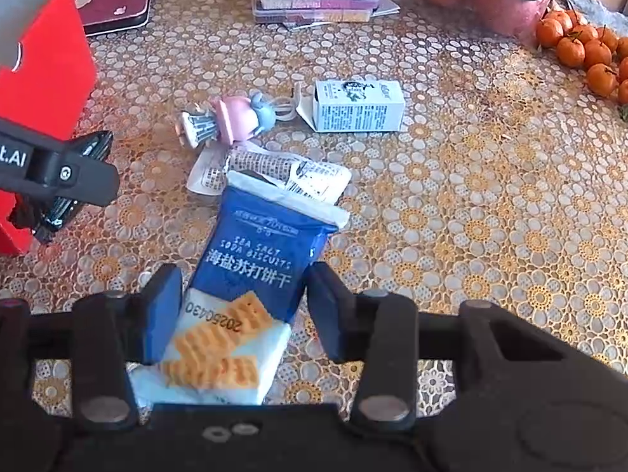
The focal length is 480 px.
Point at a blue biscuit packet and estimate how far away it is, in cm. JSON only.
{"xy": [226, 346], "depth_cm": 11.9}
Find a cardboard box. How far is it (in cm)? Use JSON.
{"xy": [11, 76], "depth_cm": 30.0}
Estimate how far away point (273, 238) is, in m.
0.129
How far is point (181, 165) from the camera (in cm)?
37.1
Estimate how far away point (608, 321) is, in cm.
25.0
